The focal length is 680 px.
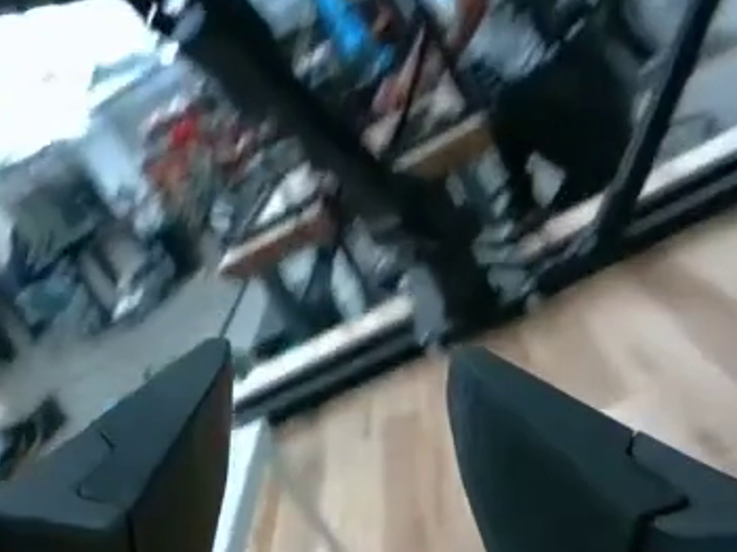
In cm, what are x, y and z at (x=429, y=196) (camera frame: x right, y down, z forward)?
(5.6, -7.7, 66.3)

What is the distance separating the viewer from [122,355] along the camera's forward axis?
424.4 cm

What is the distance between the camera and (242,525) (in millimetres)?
349

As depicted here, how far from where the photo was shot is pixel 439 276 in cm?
69.0

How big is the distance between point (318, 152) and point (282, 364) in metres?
0.316

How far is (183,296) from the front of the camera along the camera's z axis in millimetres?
4149

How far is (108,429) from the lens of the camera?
2.79 inches

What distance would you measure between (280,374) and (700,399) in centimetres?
46.2

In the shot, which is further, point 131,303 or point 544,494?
point 131,303

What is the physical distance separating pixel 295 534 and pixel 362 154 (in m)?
0.335

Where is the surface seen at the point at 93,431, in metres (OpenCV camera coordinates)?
(-0.030, 0.017, 0.070)

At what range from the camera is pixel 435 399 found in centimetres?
63.5

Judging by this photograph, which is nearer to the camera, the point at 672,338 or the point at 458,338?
the point at 672,338

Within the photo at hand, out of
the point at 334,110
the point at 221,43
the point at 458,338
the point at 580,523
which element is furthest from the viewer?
the point at 458,338

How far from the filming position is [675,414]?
0.466 m

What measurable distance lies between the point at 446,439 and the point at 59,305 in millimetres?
4208

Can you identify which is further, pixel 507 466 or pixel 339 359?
pixel 339 359

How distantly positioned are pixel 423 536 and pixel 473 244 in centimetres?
30.5

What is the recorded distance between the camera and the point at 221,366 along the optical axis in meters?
0.093

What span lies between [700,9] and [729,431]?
1.805ft

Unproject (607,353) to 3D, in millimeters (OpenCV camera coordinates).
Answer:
(188, 61, 566)

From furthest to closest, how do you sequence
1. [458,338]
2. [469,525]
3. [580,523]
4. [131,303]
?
[131,303] → [458,338] → [469,525] → [580,523]

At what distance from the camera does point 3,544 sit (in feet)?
0.110
